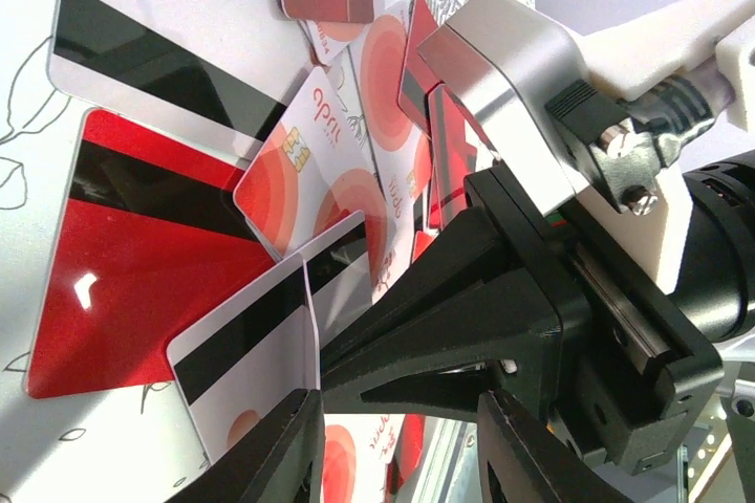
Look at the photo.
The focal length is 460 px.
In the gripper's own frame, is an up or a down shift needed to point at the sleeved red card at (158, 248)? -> up
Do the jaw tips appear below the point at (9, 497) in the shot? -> no
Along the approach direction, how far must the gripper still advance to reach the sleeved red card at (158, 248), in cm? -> 1.7
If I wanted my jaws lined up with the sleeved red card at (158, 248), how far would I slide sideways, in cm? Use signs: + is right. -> -5.4
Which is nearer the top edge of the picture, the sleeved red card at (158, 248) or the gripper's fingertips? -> the sleeved red card at (158, 248)
